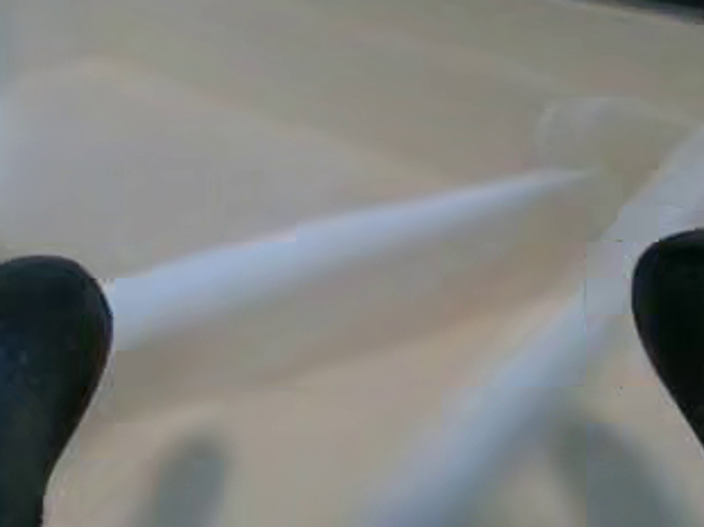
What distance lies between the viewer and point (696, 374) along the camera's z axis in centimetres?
9.4

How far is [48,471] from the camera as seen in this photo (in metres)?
0.087

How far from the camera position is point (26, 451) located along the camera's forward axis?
3.08 inches

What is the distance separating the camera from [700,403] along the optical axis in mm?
94

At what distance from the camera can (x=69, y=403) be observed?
0.298ft

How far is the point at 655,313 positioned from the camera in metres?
0.102

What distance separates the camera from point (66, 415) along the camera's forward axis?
90 mm
